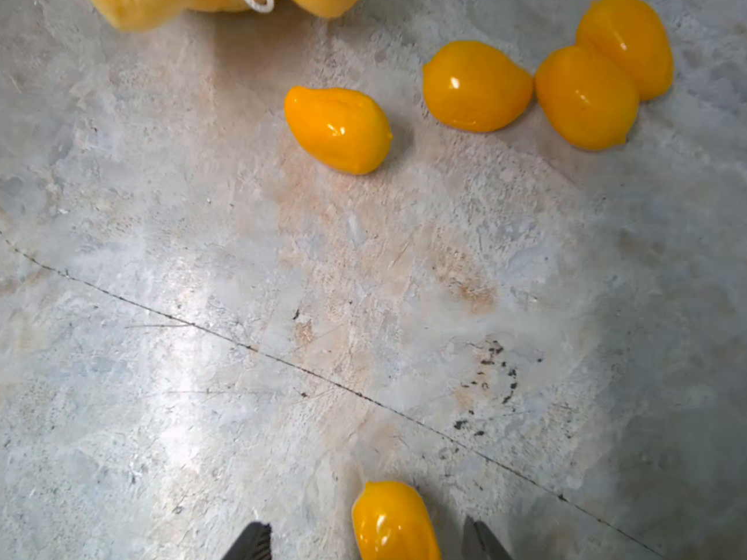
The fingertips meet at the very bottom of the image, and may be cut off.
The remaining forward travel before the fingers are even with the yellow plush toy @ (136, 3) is 8 cm.
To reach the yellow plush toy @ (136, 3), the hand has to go left.
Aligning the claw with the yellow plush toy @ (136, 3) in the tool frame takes 6 cm to the left and 11 cm up.
